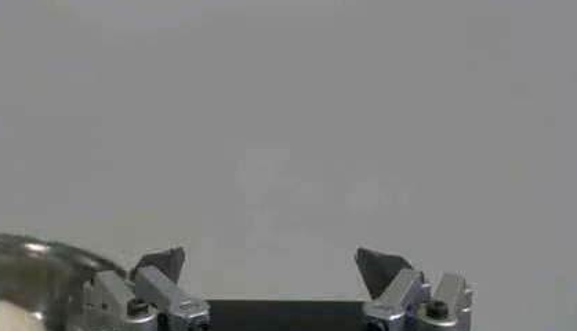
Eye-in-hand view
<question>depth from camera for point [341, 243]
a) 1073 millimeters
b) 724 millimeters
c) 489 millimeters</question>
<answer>c</answer>
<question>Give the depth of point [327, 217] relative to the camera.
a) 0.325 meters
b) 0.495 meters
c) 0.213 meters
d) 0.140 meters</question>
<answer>b</answer>
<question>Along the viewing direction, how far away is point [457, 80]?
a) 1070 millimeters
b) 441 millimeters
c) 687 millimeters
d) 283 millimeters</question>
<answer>b</answer>
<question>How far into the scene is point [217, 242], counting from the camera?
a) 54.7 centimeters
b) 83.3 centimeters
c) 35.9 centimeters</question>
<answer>a</answer>
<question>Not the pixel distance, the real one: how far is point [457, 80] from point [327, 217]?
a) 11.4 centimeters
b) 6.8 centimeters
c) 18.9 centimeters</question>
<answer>c</answer>
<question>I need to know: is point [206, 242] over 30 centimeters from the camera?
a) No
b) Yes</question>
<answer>b</answer>
